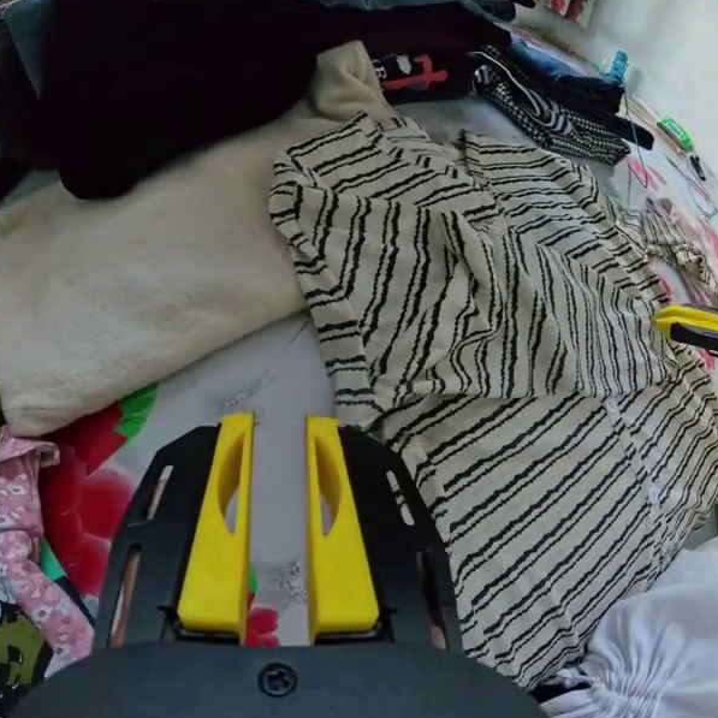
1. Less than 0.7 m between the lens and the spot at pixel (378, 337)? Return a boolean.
true
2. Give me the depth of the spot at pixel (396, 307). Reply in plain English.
Close to 0.323 m.
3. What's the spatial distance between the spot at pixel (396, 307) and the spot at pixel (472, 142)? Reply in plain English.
That's roughly 0.404 m.
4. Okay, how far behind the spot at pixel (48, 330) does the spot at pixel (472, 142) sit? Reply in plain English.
That's about 0.270 m.
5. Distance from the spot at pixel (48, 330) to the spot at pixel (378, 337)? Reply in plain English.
It's about 0.325 m.
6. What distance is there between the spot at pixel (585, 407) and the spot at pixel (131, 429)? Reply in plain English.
I'd say 0.494 m.
